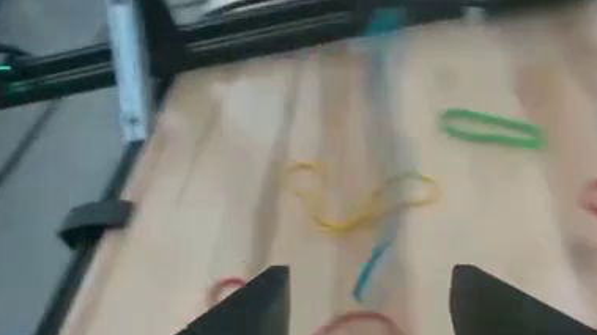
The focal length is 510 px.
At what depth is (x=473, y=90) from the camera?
1.316 ft

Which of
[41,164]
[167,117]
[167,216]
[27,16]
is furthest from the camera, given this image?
[27,16]

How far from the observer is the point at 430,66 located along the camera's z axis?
0.440 m

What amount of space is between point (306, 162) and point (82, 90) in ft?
1.088

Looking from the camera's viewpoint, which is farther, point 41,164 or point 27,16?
point 27,16

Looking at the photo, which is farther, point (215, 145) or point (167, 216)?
point (215, 145)

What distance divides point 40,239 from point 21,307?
296 millimetres

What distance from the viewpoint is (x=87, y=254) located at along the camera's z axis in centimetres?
39.1

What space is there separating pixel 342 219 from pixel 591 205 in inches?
6.02

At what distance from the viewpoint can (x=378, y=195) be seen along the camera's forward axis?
348 mm

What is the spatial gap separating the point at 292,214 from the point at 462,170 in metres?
0.121

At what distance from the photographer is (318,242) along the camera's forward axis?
1.090 ft

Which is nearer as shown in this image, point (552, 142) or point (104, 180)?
point (552, 142)

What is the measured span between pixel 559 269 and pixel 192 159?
0.970 feet

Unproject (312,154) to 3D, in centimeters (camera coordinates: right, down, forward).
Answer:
(1.2, -0.9, 40.0)

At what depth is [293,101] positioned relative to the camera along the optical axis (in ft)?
1.515

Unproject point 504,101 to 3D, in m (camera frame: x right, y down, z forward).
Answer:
(0.156, -0.050, 0.381)

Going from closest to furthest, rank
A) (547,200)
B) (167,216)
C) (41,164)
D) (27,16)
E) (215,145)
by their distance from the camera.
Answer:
(547,200) < (167,216) < (215,145) < (41,164) < (27,16)

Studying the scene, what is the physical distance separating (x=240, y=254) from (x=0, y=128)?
2.649 metres

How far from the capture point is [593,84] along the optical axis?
1.206 feet

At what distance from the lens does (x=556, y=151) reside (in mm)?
331

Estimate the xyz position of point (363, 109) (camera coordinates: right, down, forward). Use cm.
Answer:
(5.4, -4.8, 42.5)

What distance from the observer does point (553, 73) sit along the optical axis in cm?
38.9
